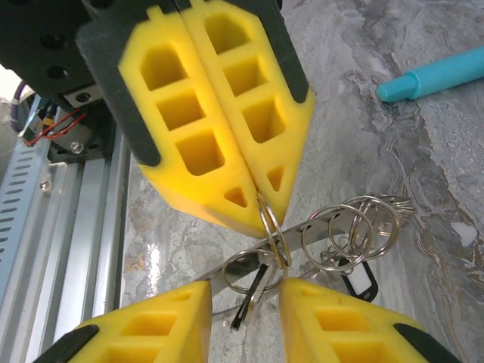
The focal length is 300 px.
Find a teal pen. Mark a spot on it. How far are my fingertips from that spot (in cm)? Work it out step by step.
Where the fingertips would meet: at (246, 293), depth ≈ 9.3 cm
Teal pen: at (461, 68), depth ≈ 31.5 cm
Forward = object depth - fingertip depth = 31.5 - 9.3 = 22.2 cm
Right of the fingertips ≈ 23.4 cm
Down from the fingertips ≈ -15.8 cm
Distance = √(forward² + right² + down²) = √(22.2² + 23.4² + (-15.8)²) = 35.9 cm
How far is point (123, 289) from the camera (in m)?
0.24
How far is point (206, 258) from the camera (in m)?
0.25
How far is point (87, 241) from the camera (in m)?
0.27
